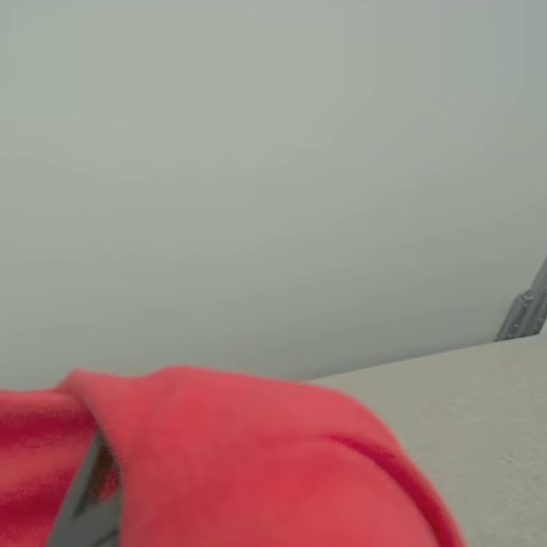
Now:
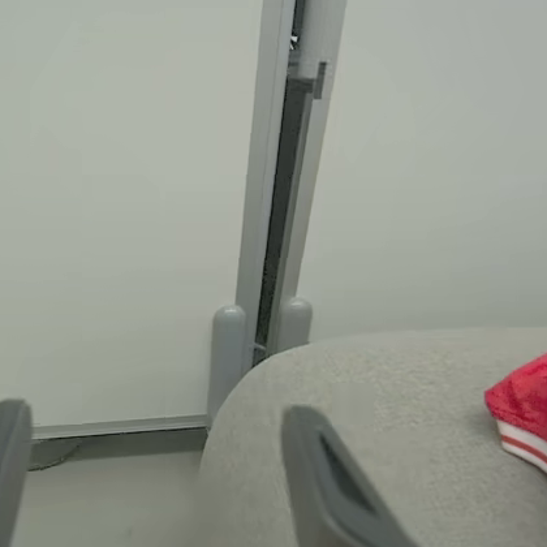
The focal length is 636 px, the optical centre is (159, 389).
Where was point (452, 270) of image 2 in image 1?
[94, 325]
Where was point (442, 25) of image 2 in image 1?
[15, 72]
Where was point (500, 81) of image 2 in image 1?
[99, 131]
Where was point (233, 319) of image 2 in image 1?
out of view
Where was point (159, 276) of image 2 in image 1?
out of view
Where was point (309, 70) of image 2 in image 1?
out of view
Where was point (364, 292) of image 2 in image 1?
[1, 360]
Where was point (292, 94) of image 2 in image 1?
out of view
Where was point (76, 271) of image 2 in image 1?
out of view
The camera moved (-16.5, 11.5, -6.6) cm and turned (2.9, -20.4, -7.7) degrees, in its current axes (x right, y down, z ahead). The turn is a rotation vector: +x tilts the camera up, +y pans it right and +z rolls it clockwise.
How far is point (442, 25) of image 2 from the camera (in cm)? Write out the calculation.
In image 1: (15, 72)
Lens distortion: too large to triangulate
Estimated depth ≈ 59.3 cm
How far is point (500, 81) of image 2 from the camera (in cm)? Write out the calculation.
In image 1: (99, 131)
Lens distortion: too large to triangulate
Estimated depth ≈ 62.8 cm
